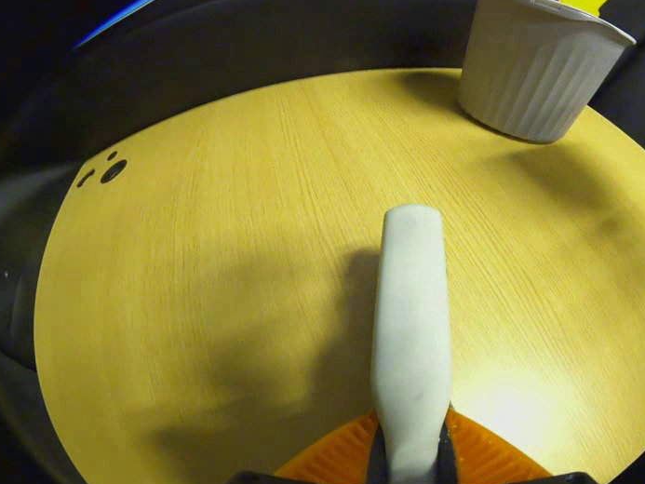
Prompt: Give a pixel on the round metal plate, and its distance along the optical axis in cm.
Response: I don't see a round metal plate.

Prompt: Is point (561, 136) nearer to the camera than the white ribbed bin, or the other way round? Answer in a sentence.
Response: Out of the white ribbed bin and point (561, 136), closest to the camera is the white ribbed bin.

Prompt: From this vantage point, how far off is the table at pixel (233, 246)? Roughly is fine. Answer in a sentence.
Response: The table at pixel (233, 246) has a depth from the camera of 24 centimeters.

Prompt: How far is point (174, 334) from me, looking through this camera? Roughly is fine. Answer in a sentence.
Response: Point (174, 334) lies at roughly 20 centimeters from the camera.

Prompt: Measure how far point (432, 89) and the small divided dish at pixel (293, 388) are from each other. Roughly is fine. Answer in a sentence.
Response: I can't see the small divided dish here.

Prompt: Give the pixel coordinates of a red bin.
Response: I don't see the red bin anywhere in the frame.

